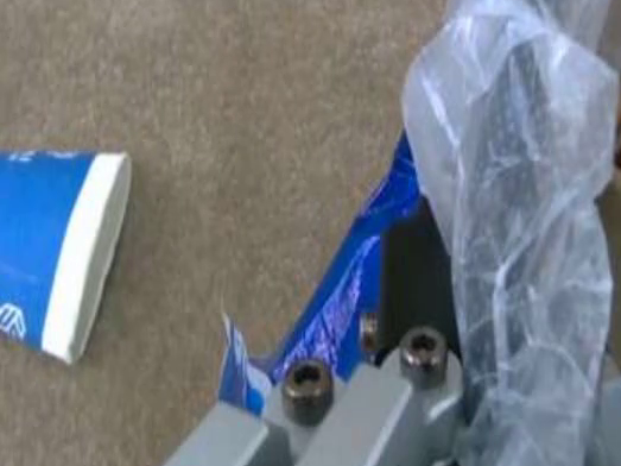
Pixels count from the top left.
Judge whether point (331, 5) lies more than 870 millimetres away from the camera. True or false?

false

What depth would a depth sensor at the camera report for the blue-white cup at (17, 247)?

408 millimetres

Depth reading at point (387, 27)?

496 millimetres

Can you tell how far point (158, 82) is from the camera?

478 millimetres

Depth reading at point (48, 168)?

432 millimetres

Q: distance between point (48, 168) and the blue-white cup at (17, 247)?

48 millimetres

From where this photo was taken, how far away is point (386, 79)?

482 millimetres

